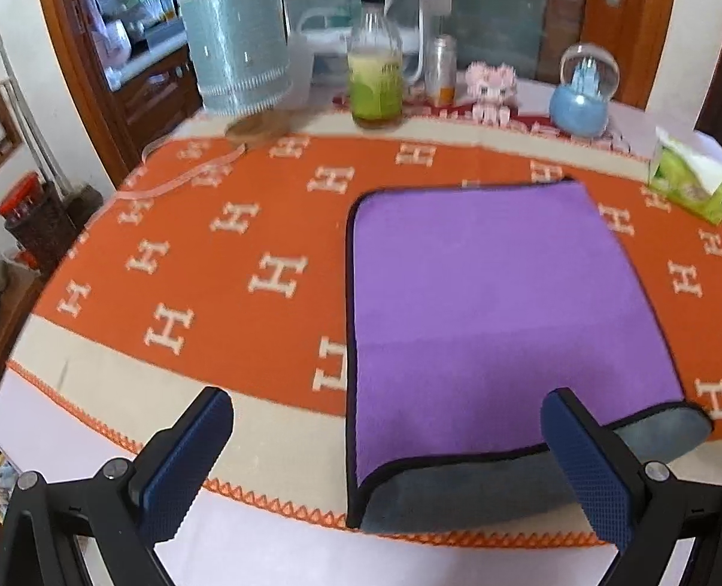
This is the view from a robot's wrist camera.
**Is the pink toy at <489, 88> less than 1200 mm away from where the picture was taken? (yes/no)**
yes

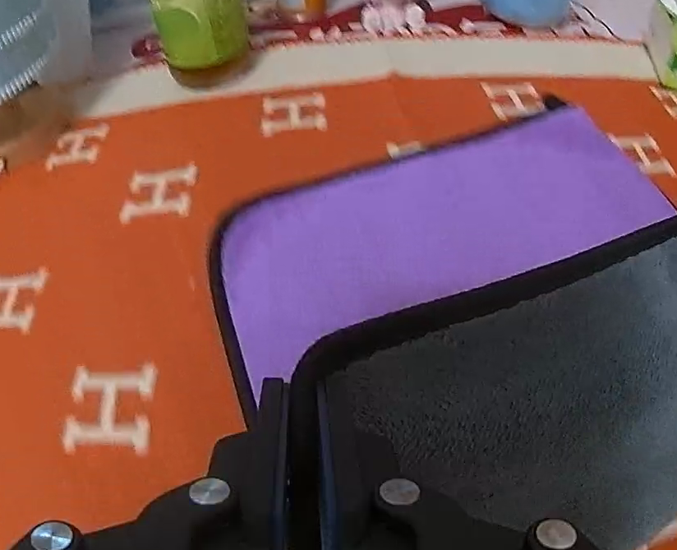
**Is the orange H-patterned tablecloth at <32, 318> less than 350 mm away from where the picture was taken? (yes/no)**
yes

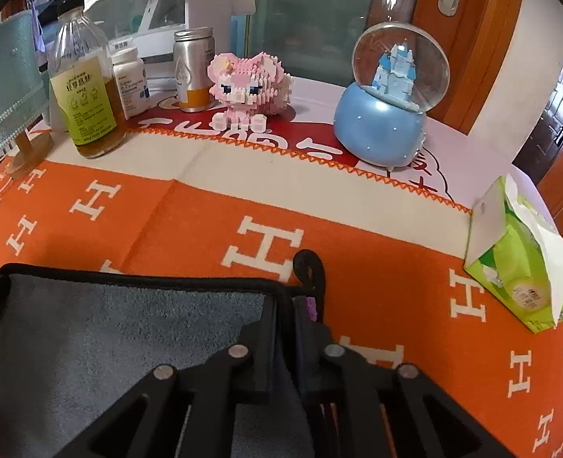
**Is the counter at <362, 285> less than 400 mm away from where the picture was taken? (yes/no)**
yes

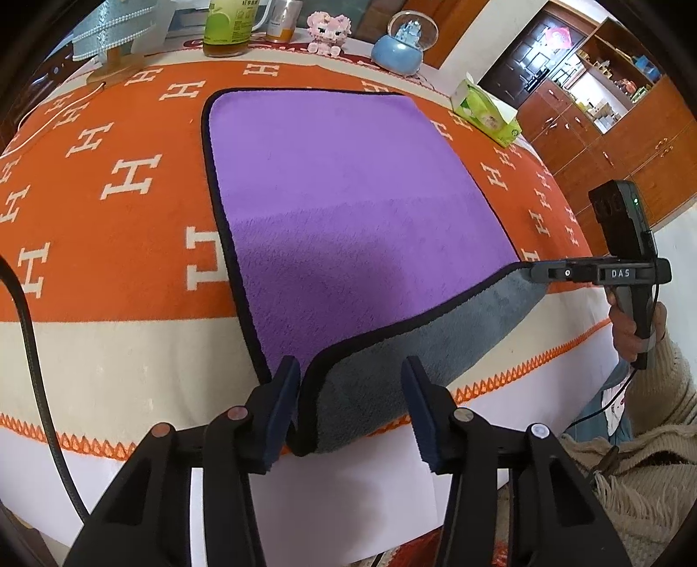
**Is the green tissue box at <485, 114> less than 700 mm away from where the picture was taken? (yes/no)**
yes

